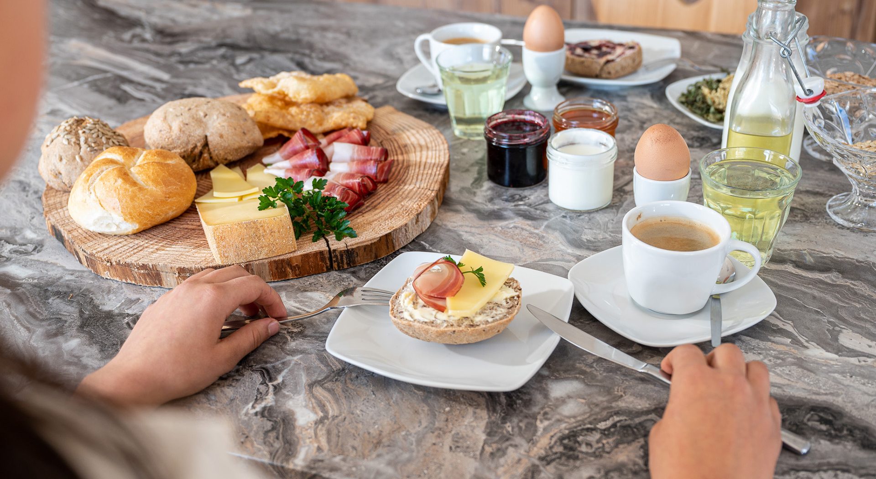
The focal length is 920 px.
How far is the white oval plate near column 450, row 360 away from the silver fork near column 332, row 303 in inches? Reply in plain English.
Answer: Taking depth into account, the white oval plate near column 450, row 360 and the silver fork near column 332, row 303 are 4.1 in apart.
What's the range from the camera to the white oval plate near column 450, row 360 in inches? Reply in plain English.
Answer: The estimated depth of the white oval plate near column 450, row 360 from the camera is 23.3 in.
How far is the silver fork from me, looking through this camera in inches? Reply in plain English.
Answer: Judging by eye, the silver fork is 25.4 in from the camera.
